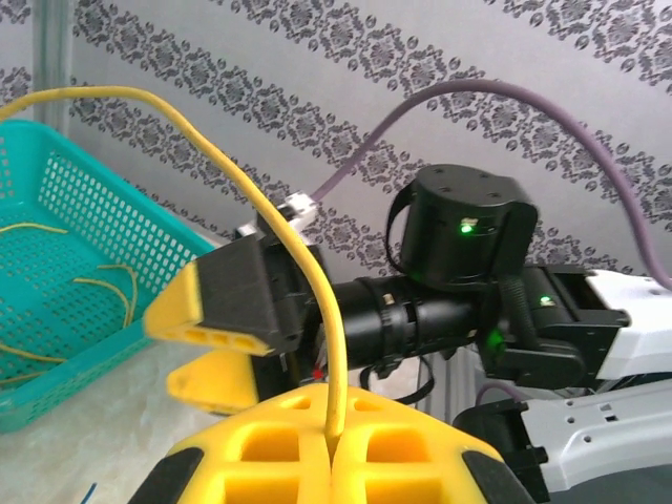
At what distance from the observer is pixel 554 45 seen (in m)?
0.485

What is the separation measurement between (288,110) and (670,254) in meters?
0.568

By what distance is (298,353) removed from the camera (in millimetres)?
243

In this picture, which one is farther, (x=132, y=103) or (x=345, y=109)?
(x=132, y=103)

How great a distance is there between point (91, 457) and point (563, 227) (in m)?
0.618

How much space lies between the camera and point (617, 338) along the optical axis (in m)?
0.249

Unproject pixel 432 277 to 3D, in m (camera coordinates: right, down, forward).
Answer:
(0.061, 0.013, 0.243)

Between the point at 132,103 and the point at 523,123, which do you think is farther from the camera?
the point at 132,103

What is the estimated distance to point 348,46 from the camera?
54.3 centimetres

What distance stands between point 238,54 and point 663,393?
0.618 metres

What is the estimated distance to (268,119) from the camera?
618 mm

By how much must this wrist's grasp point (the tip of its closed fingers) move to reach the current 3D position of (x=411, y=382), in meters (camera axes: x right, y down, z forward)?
(0.114, 0.143, 0.482)

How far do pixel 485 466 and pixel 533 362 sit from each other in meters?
0.213

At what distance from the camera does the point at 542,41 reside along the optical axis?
0.486m

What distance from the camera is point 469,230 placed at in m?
0.223

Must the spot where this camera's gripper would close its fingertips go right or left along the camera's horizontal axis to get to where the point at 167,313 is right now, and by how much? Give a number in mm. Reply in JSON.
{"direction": "left", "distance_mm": 77}

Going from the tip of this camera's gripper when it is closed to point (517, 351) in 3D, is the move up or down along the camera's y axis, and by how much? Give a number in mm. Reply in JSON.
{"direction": "down", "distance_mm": 22}

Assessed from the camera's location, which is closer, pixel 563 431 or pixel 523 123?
pixel 563 431

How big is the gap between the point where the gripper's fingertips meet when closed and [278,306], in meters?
0.111

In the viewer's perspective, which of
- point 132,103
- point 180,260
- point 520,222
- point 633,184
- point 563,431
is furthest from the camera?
point 132,103

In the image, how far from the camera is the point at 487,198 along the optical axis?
0.221 m

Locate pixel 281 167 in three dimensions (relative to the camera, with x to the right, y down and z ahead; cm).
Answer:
(-7.4, -13.8, 64.9)

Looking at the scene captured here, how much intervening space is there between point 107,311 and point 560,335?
17.65 inches

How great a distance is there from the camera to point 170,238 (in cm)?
47.4

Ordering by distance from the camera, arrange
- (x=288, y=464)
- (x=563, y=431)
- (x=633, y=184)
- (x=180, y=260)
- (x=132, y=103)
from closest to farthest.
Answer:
1. (x=288, y=464)
2. (x=563, y=431)
3. (x=180, y=260)
4. (x=633, y=184)
5. (x=132, y=103)

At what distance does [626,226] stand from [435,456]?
63.0cm

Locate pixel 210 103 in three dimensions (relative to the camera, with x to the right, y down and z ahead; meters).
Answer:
(-0.181, -0.233, 0.630)
